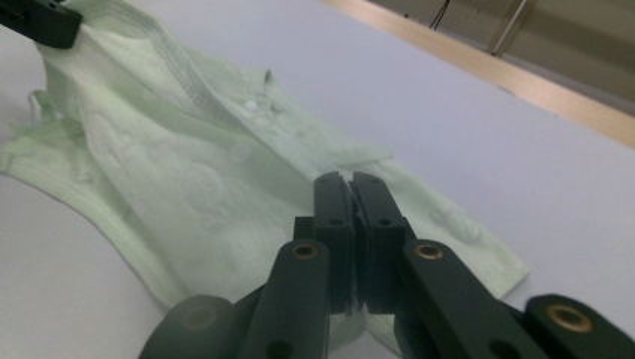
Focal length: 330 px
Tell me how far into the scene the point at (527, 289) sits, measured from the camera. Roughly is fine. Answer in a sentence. The z-distance from the camera to the point at (527, 289) is 174 millimeters.
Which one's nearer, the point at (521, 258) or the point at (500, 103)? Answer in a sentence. Of the point at (521, 258) and the point at (500, 103), the camera is closer to the point at (521, 258).
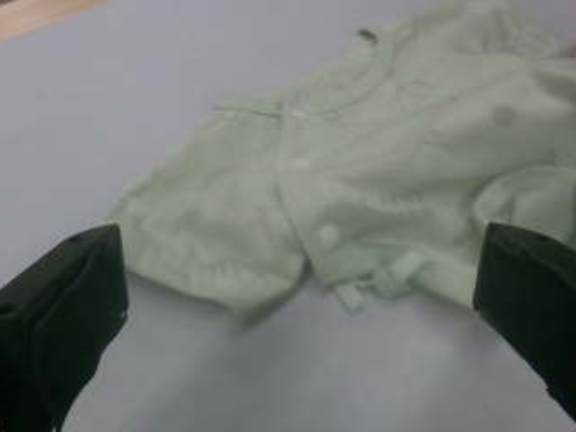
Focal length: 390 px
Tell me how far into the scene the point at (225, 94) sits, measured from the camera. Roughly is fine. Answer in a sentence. The z-distance from the camera to the point at (225, 94) is 212 millimeters.
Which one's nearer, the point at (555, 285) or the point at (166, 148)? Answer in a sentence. Of the point at (555, 285) and the point at (166, 148), the camera is closer to the point at (555, 285).
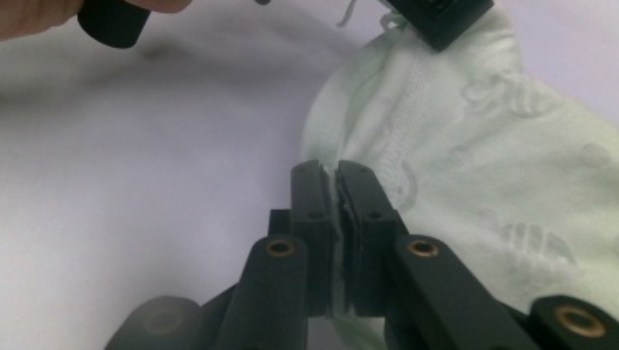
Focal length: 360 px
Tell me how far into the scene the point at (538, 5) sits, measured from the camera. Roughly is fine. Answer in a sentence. The z-distance from the camera to the point at (538, 5) is 196 millimeters.
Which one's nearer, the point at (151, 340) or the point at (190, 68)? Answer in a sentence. Of the point at (151, 340) and the point at (190, 68), the camera is closer to the point at (151, 340).
